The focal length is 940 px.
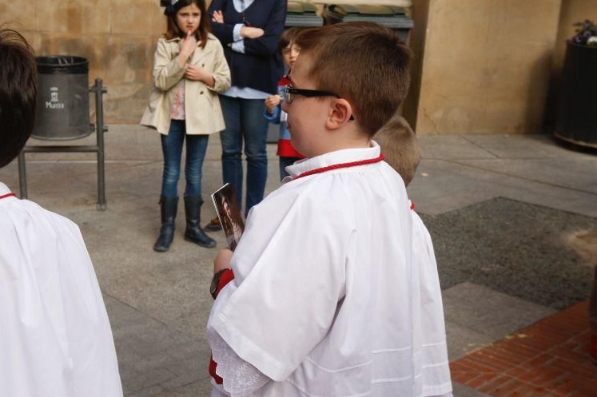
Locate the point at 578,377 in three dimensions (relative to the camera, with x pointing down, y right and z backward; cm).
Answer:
(89, 140, -472)

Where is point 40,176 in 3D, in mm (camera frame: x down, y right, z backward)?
(-180, -2153, -7767)

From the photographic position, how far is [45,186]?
24.5 ft

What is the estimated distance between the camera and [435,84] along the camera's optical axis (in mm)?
10483

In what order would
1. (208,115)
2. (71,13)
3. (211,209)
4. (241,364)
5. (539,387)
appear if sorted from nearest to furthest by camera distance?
(241,364)
(539,387)
(208,115)
(211,209)
(71,13)

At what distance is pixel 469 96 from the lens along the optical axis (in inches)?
420

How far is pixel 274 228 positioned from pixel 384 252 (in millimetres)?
298

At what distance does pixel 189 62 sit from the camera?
19.5 ft

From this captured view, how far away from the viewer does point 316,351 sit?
7.74 feet

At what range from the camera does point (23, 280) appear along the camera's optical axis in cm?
184

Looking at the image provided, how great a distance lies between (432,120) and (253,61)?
462 cm

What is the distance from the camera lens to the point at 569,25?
443 inches

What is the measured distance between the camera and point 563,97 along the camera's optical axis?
33.9 feet

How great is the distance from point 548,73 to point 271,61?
5459mm

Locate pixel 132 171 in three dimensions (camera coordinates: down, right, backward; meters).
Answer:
(-0.24, -1.44, -8.12)

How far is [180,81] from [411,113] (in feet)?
16.7

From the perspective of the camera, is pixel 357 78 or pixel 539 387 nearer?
pixel 357 78

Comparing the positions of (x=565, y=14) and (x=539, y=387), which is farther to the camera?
(x=565, y=14)

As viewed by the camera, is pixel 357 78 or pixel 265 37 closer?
pixel 357 78

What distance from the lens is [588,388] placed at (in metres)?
4.60

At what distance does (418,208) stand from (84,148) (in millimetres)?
2664

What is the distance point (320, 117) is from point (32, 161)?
623cm

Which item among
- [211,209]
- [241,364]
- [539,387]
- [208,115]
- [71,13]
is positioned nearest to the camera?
[241,364]
